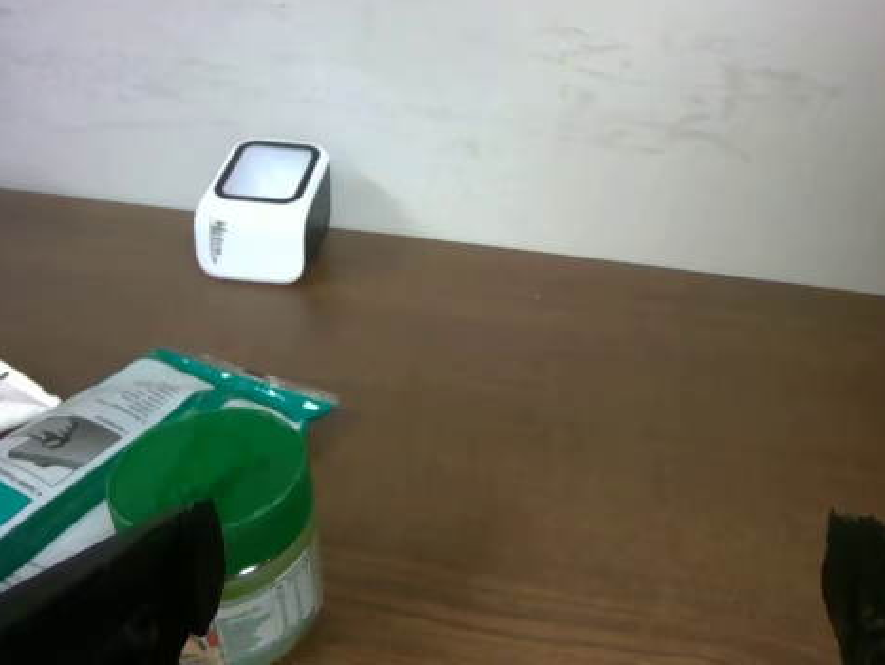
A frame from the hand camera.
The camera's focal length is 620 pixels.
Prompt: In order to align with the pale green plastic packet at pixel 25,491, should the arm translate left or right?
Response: left

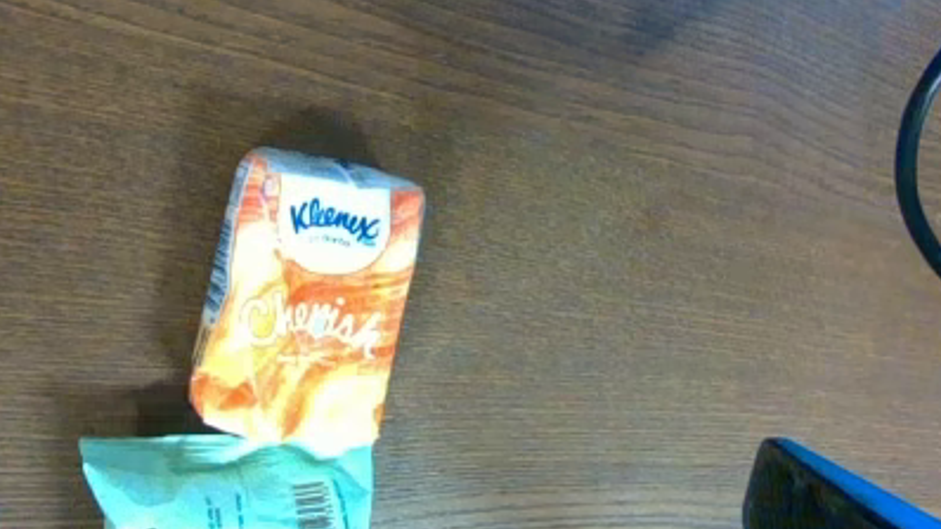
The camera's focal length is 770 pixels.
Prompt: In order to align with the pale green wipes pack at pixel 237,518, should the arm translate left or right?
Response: left

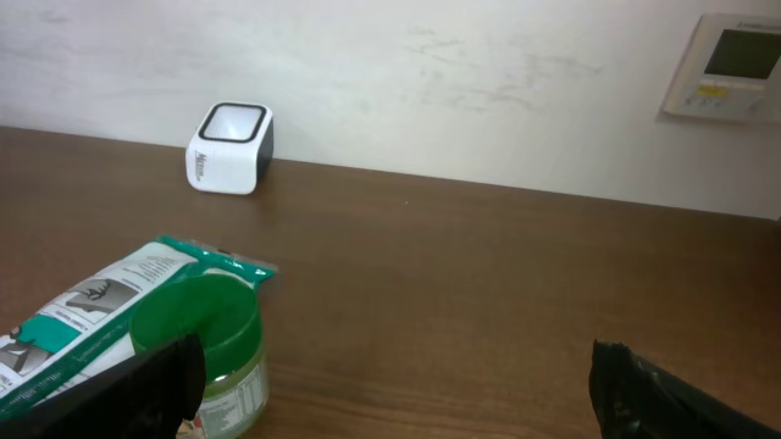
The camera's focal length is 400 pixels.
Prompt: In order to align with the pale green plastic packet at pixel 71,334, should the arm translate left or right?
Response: left

